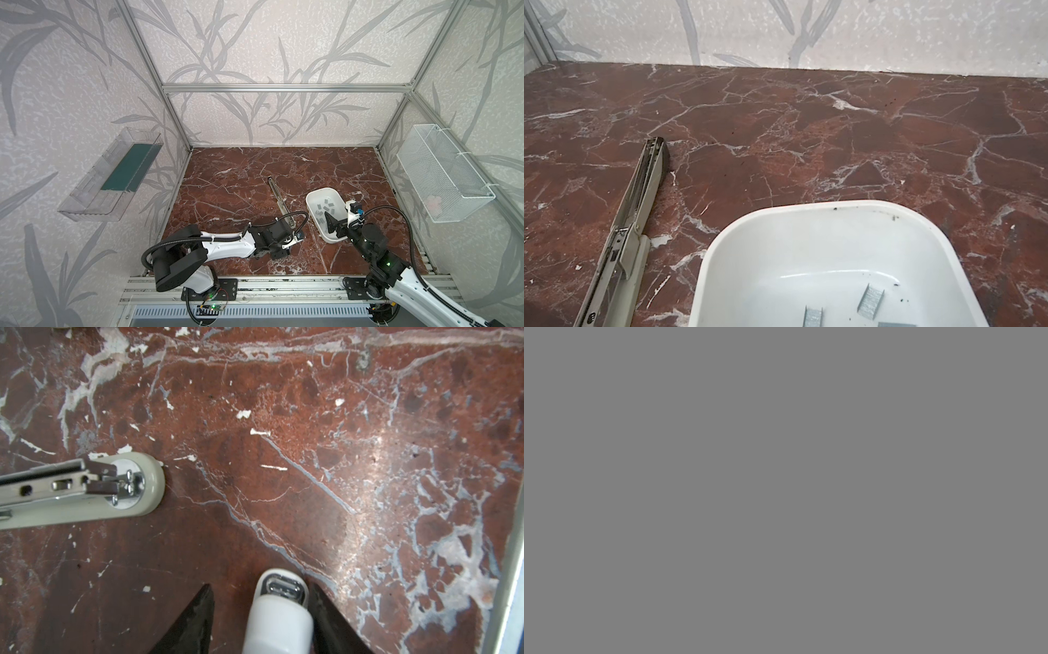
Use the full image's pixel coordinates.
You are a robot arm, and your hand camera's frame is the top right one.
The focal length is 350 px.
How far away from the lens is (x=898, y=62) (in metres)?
0.585

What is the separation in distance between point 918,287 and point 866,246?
45 mm

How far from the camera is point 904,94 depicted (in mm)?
503

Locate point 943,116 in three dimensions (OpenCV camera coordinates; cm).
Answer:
(19.8, -5.5, 45.2)

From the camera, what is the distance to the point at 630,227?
0.326 metres

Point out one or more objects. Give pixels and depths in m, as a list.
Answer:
- white tray (703,290): 0.221 m

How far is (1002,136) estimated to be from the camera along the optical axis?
0.411 meters

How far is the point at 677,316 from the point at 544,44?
778 mm

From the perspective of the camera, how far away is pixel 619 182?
42.6 cm

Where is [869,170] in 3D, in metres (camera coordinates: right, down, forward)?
(0.090, 0.007, 0.391)

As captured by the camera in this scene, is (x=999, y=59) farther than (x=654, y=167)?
Yes

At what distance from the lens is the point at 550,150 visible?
0.499 m

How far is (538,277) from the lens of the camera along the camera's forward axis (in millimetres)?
329

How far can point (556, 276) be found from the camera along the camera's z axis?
1.076 feet

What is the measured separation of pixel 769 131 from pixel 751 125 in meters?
0.032

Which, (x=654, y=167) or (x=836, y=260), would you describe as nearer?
(x=836, y=260)

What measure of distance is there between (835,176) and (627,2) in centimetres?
55.5
